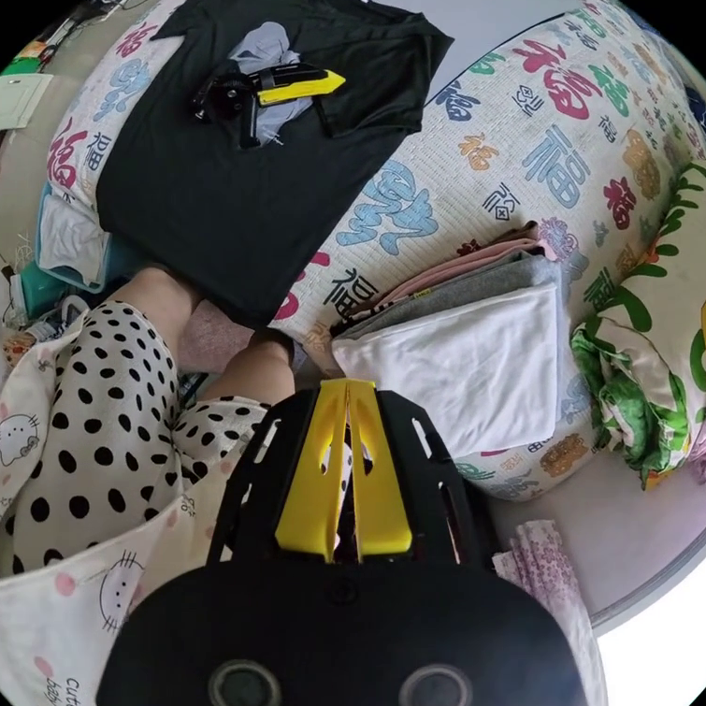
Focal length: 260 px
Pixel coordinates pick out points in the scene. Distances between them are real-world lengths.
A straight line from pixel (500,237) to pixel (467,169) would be 156 mm long.
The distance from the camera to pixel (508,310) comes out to 401 mm.
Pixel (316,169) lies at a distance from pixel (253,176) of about 120 mm.
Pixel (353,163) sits 431 mm from the camera.
